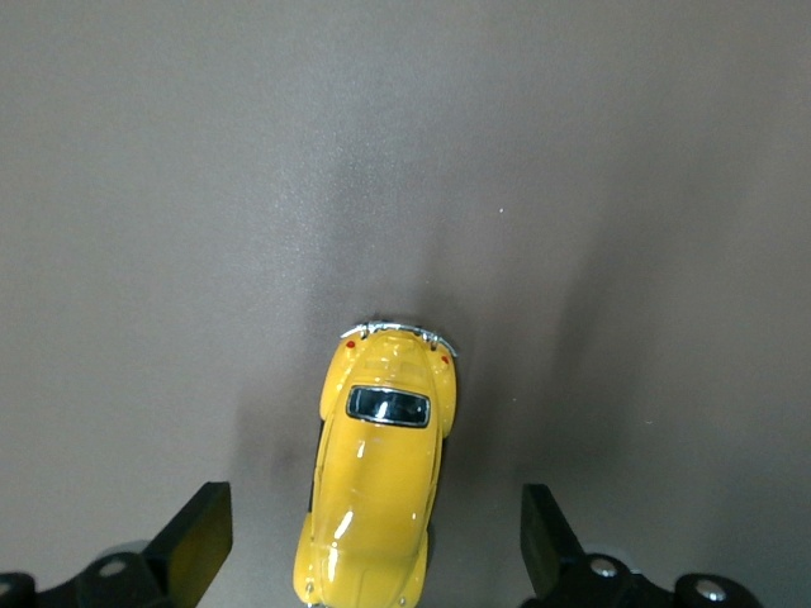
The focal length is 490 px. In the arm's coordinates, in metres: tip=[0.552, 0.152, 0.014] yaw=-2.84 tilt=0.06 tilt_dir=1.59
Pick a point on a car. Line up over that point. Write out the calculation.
Car: pixel (382, 470)
Spot straight below the gripper: (378, 495)
Error right in the picture ≈ 0.002 m
Error up in the picture ≈ 0.014 m
Picture right, in the arm's axes = (cos(yaw), sin(yaw)) = (cos(-2.84), sin(-2.84)) = (-0.955, -0.297)
Picture up, in the arm's axes = (-sin(yaw), cos(yaw)) = (0.297, -0.955)
Move = error right × picture right + error up × picture up = 0.002 × (-0.955, -0.297) + 0.014 × (0.297, -0.955) = (0.002, -0.014) m
Target = tip + move = (0.552, 0.152) + (0.002, -0.014) = (0.554, 0.138) m
Distance to move = √(0.002² + (-0.014)²) = 0.014 m
Lined up already (within 0.02 m)? 0.014 < 0.02, so yes
